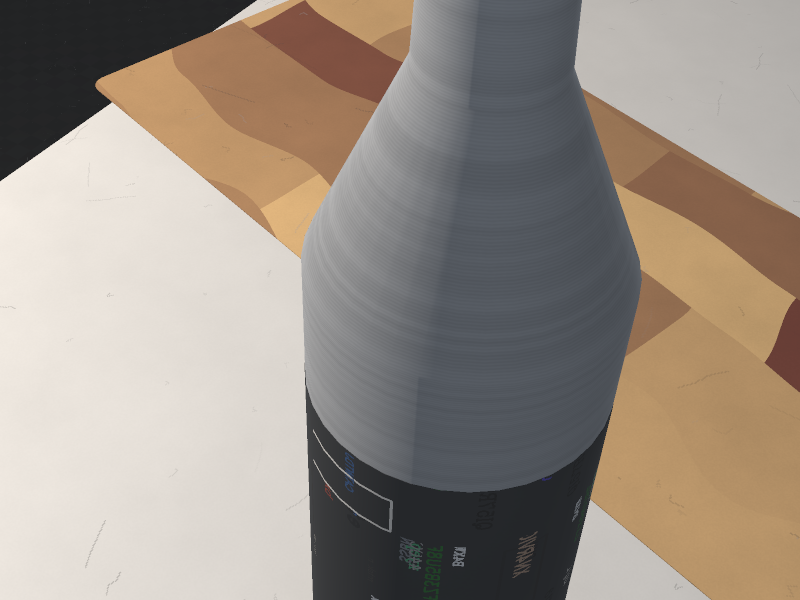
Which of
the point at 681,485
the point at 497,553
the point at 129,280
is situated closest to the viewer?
the point at 497,553

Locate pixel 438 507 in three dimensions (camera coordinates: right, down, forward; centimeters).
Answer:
(0.9, 4.7, 26.5)

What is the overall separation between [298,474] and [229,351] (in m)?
0.071

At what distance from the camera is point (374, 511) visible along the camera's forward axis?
276 mm

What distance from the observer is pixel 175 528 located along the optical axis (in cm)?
42.9

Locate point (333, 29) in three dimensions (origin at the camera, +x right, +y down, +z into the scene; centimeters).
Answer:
(-3.8, -15.5, 67.2)

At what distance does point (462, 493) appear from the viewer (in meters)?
0.261

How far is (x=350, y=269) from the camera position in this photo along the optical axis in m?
0.240

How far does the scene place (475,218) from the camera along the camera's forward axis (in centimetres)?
22.3

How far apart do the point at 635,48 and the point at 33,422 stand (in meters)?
0.396

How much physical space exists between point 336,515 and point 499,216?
0.103 metres

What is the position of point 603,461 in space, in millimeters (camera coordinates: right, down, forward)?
(79, 63, 457)

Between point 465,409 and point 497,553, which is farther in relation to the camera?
point 497,553

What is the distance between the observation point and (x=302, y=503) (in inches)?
17.26

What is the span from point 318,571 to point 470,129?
0.514 ft

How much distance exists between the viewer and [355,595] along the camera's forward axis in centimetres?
30.8

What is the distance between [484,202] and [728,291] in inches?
13.11

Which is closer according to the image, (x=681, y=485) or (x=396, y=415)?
(x=396, y=415)

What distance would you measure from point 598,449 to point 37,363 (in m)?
0.283

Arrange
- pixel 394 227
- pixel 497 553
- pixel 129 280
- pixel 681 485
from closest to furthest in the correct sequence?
pixel 394 227 < pixel 497 553 < pixel 681 485 < pixel 129 280

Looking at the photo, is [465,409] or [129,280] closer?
[465,409]

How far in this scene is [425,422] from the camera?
0.808 feet

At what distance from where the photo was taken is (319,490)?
29.6 cm
